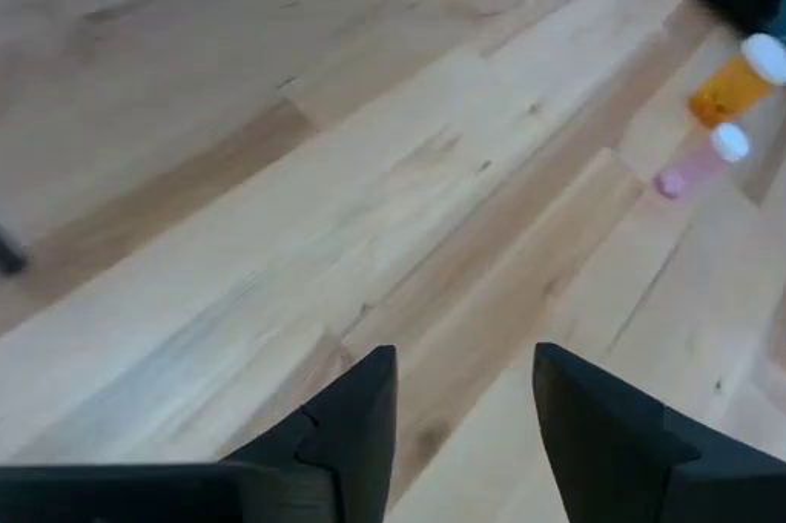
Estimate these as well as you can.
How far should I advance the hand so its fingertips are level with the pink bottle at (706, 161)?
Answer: Roughly 26.0 centimeters
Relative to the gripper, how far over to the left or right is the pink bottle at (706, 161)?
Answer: Right 19.2 centimeters
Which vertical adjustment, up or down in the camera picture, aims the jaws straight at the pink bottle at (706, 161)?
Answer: Up
